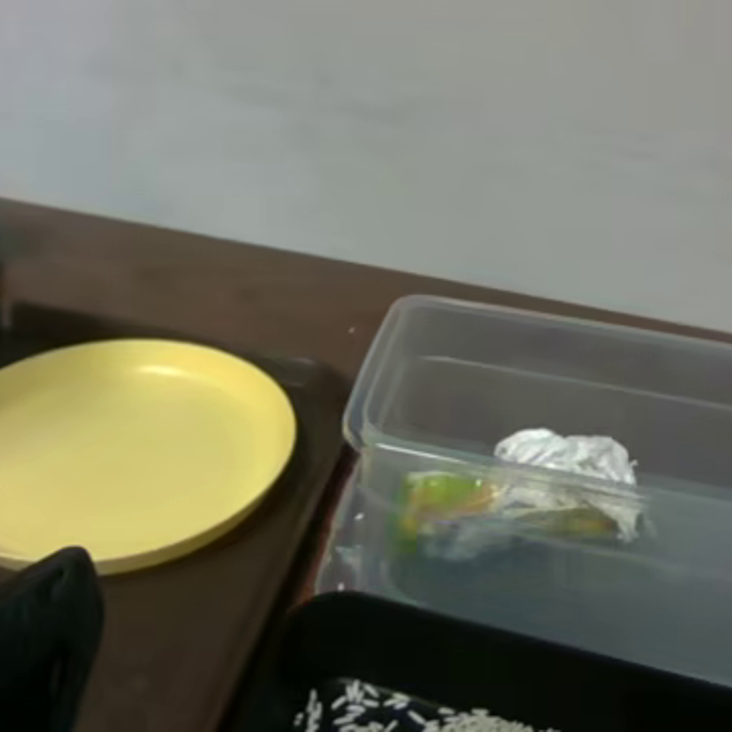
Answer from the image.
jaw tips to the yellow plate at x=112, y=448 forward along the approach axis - 23.6 cm.
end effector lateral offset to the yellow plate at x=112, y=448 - 16.5 cm to the left.
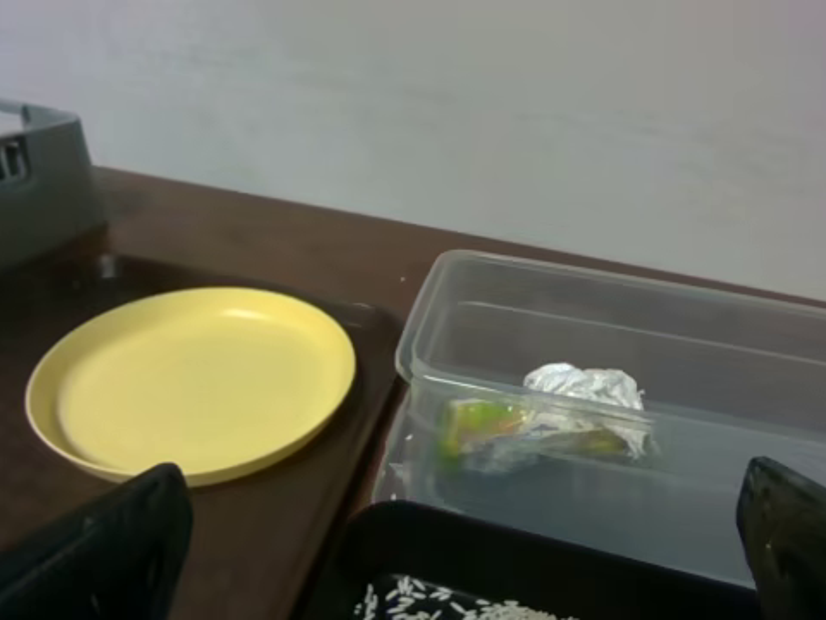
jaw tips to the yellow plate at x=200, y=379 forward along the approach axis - 23.6 cm.
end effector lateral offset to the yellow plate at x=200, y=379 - 16.5 cm to the left.
